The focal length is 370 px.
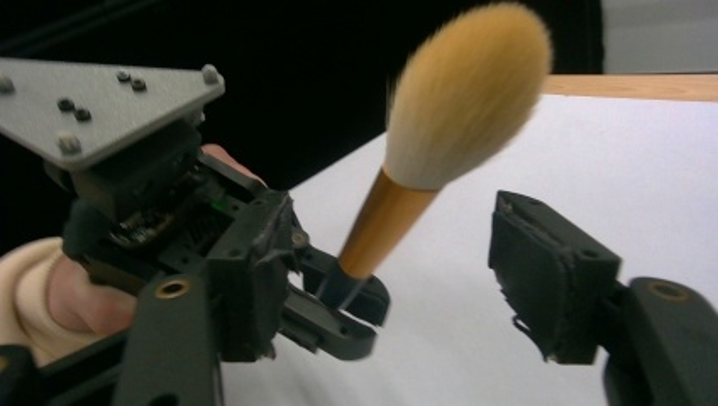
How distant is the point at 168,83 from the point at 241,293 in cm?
9.2

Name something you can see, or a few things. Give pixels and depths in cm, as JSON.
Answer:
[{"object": "brush", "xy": [464, 93], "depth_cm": 5.6}]

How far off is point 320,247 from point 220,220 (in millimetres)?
221

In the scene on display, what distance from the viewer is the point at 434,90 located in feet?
0.189

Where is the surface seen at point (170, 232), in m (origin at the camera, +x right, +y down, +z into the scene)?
(-0.079, 0.013, 0.154)

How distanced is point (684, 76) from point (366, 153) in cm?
38.3

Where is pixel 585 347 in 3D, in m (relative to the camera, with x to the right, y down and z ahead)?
(0.047, 0.030, 0.076)

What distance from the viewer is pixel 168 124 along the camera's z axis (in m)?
0.142

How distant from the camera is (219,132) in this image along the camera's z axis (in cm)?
104.3

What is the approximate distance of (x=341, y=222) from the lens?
1.343 feet

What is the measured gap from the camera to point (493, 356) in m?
0.218

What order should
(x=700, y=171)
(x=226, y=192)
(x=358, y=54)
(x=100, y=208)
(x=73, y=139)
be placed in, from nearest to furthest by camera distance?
(x=73, y=139) < (x=100, y=208) < (x=226, y=192) < (x=700, y=171) < (x=358, y=54)

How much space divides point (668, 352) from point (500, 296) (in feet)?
0.688

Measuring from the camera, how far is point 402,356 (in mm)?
243

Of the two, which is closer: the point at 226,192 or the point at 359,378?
the point at 226,192

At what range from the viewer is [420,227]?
0.346 metres

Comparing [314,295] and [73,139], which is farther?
[314,295]

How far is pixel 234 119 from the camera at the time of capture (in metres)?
1.052
